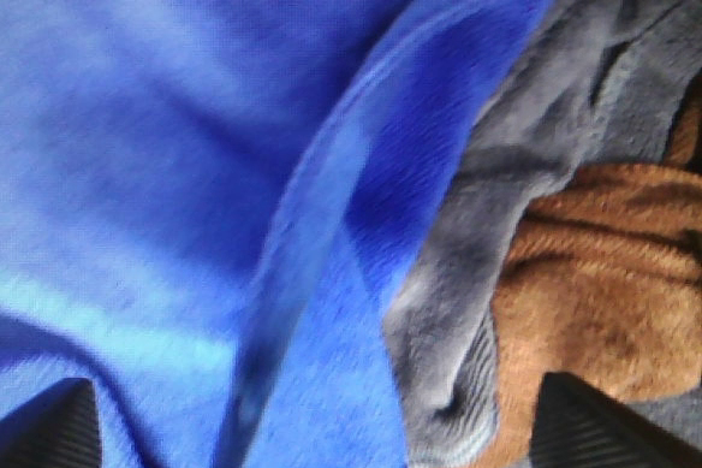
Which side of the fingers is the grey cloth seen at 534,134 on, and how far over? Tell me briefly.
Just about 5.7 cm to the right.
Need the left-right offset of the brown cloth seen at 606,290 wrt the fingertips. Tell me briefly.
Maybe 7.5 cm to the right.
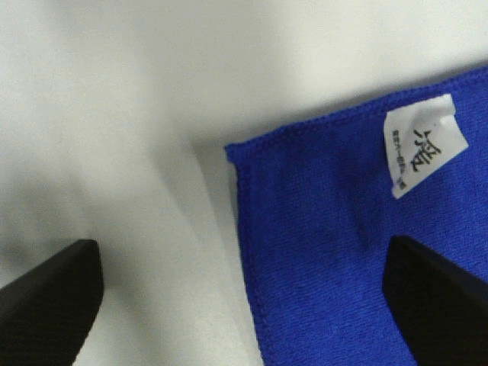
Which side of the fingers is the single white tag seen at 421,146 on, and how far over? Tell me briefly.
Just about 5.8 cm to the right.
